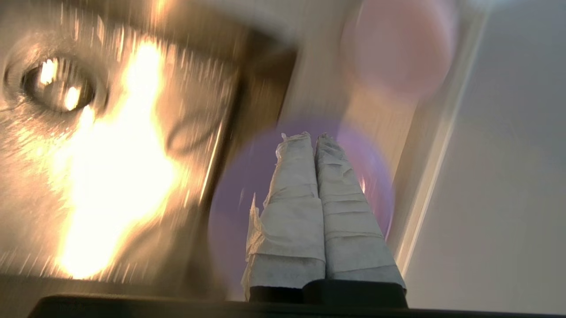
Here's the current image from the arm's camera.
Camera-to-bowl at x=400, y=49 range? about 12.7 inches
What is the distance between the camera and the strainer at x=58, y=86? about 16.8 inches
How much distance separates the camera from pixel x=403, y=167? about 14.2 inches
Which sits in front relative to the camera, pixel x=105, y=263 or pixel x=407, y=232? pixel x=407, y=232
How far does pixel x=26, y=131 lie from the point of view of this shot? about 16.0 inches
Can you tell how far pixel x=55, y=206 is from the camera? about 16.9 inches
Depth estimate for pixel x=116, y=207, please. about 18.0 inches
